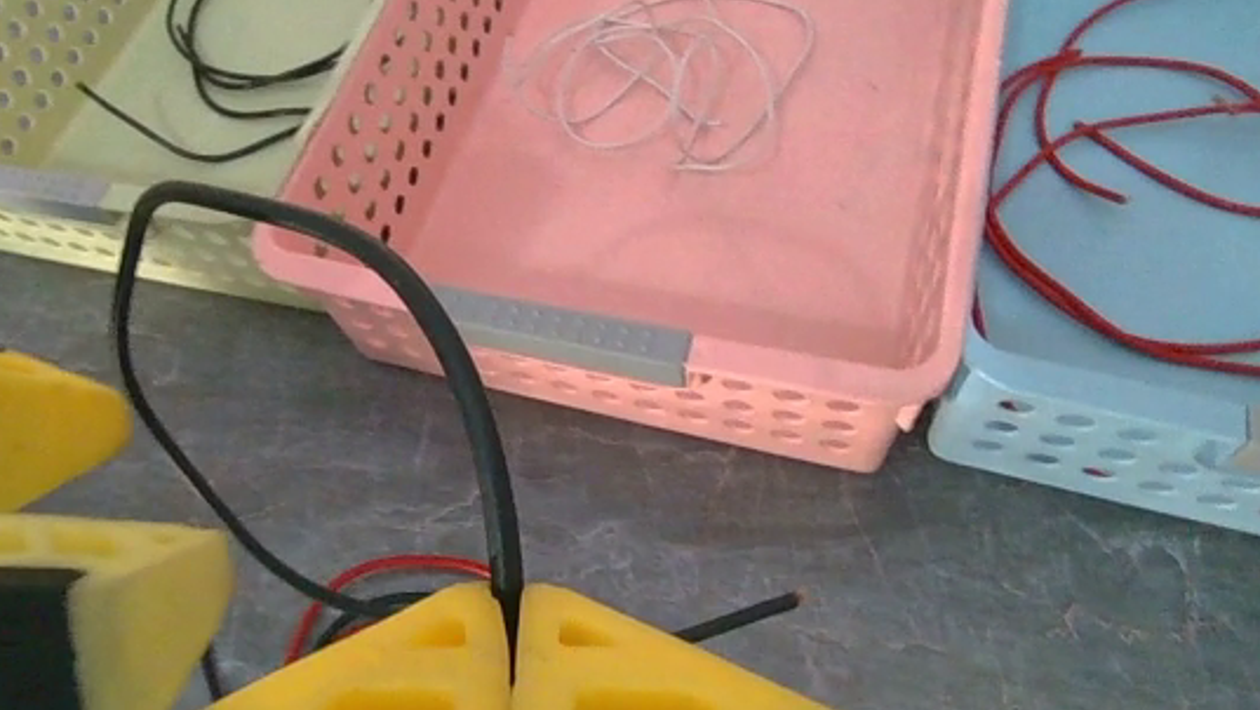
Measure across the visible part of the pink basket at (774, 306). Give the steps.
True span ~ 21.1 cm
Edge pixels: (373, 22), (991, 118)
Span in pixels = sqrt((991 - 373)**2 + (118 - 22)**2) = 625 px
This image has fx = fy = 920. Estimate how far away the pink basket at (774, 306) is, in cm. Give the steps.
Distance from the camera = focal length * true span / span in pixels = 920 * 21.1 / 625 = 31.1 cm
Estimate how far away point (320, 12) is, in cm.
47.2
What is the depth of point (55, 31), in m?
0.448
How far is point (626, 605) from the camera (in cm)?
29.1
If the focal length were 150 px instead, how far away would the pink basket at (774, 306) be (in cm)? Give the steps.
Distance from the camera = focal length * true span / span in pixels = 150 * 21.1 / 625 = 5.1 cm
